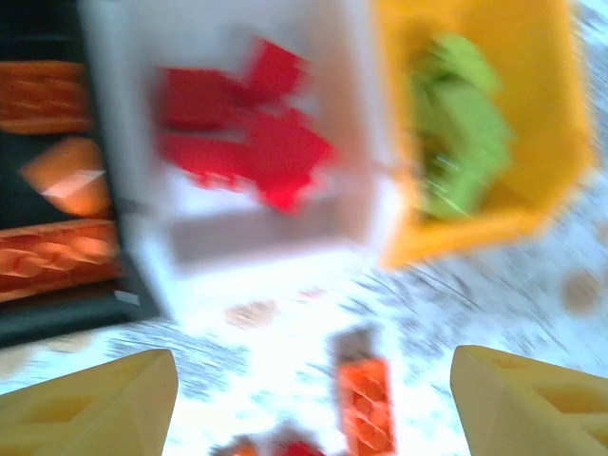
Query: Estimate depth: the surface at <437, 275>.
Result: 10.5 inches
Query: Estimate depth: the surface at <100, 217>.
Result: 7.9 inches
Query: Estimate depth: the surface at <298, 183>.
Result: 7.0 inches
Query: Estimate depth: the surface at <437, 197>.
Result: 8.1 inches
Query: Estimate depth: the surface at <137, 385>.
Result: 2.9 inches
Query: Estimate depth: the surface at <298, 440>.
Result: 9.6 inches
